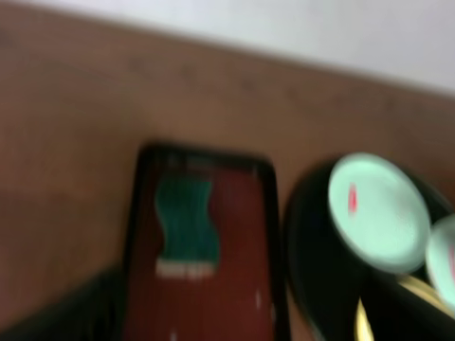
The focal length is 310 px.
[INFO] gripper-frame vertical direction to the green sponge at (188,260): down
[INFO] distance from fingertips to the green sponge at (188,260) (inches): 11.6
